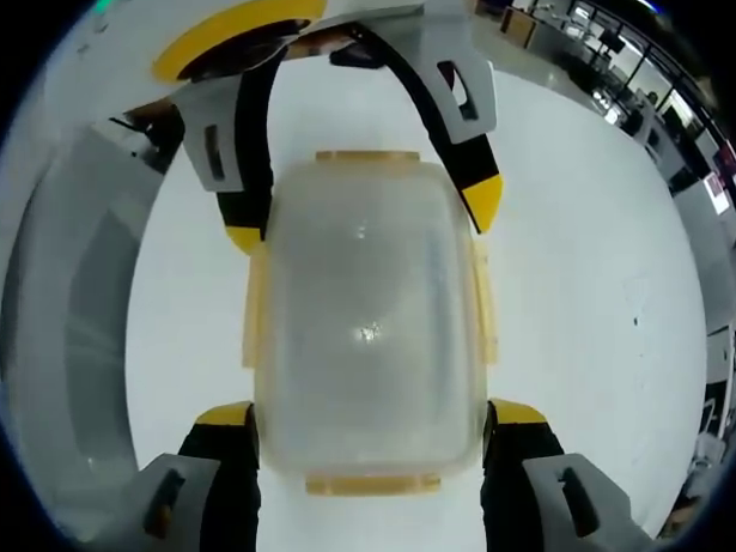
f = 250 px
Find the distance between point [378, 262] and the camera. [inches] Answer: The camera is 6.1 inches from point [378, 262].
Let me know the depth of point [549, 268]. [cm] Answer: Roughly 19.6 centimeters.
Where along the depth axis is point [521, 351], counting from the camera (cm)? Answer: The depth is 17.3 centimeters.
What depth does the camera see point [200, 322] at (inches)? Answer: 7.0 inches, roughly.
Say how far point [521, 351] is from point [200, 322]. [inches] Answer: Just about 10.5 inches.
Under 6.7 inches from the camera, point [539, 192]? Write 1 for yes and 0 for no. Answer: 0
